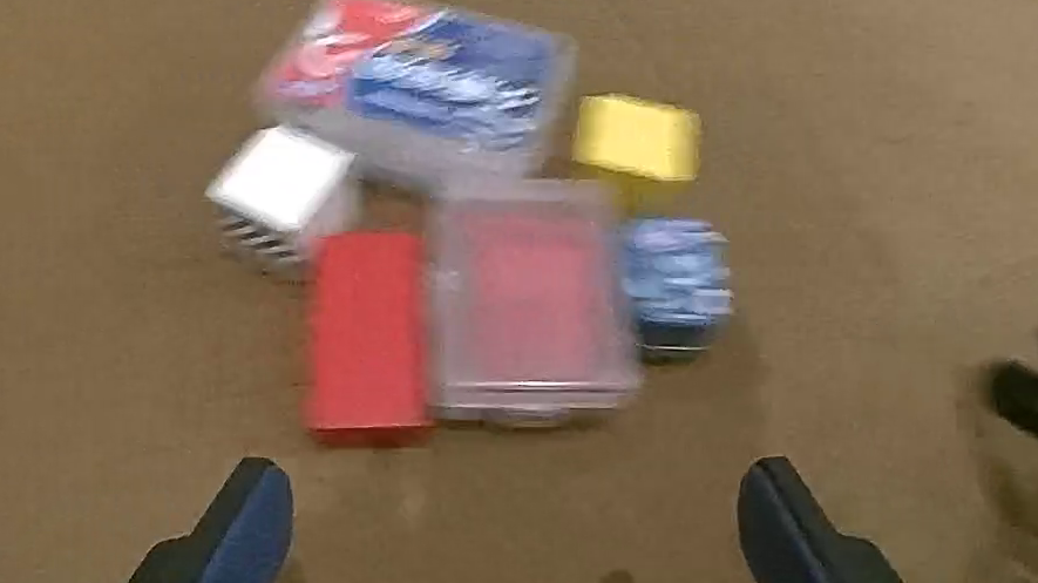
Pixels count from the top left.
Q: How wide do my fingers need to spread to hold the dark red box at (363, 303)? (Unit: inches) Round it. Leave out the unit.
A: 1
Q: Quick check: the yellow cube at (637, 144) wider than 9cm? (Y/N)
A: N
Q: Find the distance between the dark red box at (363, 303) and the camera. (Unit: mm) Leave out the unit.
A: 179
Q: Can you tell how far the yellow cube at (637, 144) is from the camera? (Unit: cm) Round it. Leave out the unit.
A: 20
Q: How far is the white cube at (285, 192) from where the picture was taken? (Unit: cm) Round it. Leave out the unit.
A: 18
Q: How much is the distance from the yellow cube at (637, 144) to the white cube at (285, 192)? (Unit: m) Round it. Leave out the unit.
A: 0.10
